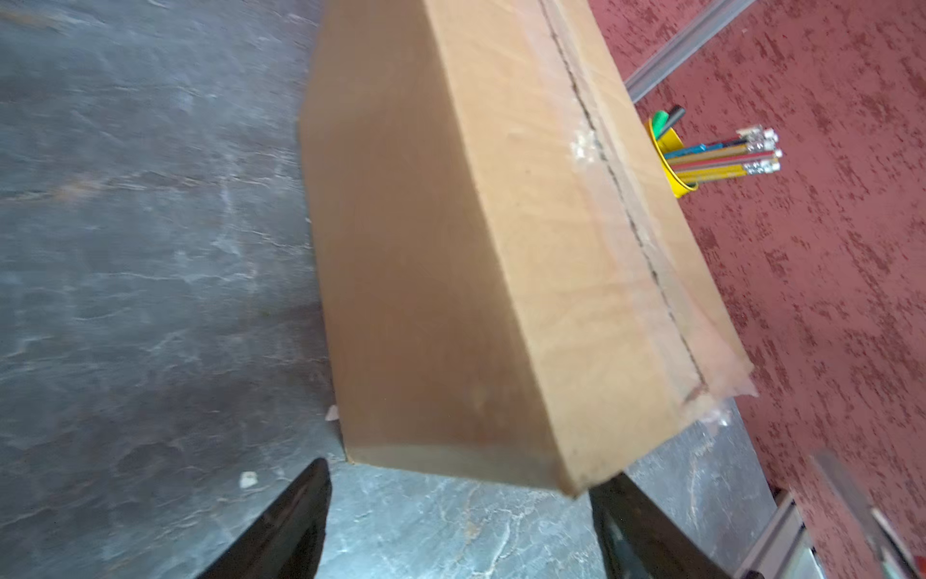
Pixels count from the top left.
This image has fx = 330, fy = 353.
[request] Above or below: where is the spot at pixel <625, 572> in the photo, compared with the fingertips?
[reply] below
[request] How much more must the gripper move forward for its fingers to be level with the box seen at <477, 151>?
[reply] 0.020 meters
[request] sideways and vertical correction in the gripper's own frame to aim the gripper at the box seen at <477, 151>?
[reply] right: 0.005 meters, up: 0.080 meters
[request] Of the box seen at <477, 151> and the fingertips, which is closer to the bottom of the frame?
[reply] the fingertips
